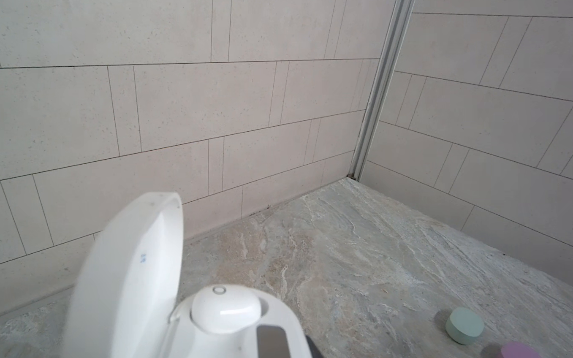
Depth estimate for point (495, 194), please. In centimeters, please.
Depth: 78.3 centimeters.
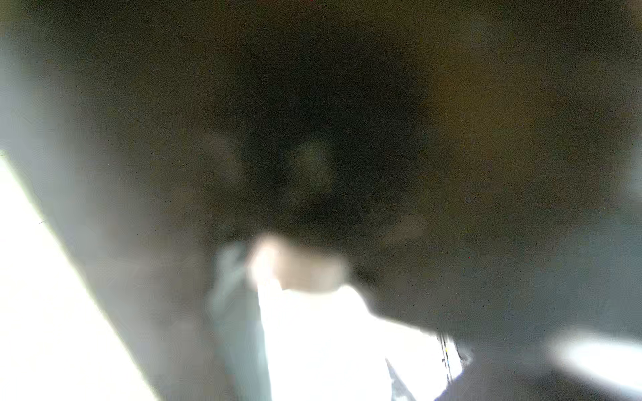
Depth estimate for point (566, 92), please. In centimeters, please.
Depth: 3.3 centimeters.
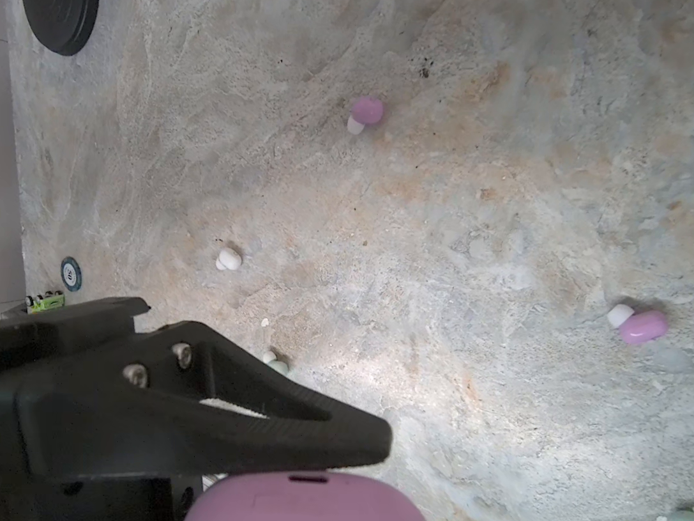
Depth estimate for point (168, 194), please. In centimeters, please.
Depth: 42.3 centimeters.
